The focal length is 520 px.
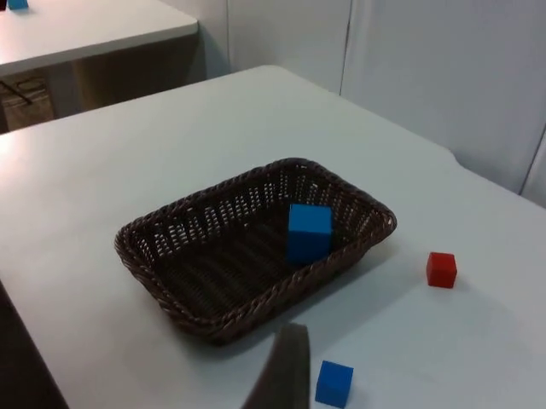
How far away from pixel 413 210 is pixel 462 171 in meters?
0.153

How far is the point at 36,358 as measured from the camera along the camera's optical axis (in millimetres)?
550

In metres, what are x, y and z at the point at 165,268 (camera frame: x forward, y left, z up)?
(0.615, 0.126, -0.059)

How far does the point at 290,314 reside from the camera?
0.575 meters

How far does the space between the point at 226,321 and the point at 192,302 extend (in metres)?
0.100

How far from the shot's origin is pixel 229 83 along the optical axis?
42.50 inches

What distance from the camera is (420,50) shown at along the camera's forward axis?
0.864 m

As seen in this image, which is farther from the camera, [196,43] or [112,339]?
[196,43]

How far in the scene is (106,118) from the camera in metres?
0.932

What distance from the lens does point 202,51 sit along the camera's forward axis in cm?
138.2

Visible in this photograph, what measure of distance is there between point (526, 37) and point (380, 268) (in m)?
0.388

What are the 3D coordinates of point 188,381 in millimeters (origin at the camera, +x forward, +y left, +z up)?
(501, 80, -156)

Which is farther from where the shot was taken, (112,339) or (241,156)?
(241,156)

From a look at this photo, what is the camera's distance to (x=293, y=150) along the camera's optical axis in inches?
34.18

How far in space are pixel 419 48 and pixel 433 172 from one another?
0.209 meters

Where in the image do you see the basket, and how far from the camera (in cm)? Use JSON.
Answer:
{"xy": [299, 277], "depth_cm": 53.1}

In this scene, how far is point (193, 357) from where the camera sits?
524 mm

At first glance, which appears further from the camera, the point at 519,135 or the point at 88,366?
the point at 519,135
